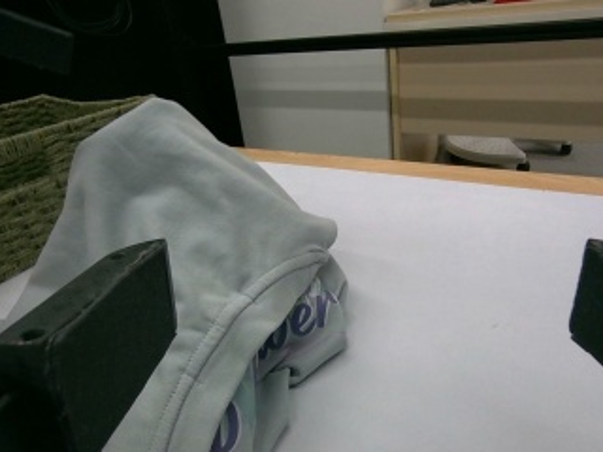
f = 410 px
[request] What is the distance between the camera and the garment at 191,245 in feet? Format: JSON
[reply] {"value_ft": 0.8}
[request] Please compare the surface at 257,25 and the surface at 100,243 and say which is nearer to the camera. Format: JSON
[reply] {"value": "surface at 100,243"}
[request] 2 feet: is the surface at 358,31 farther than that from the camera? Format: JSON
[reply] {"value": true}
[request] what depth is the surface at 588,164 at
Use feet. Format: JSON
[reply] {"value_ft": 5.7}
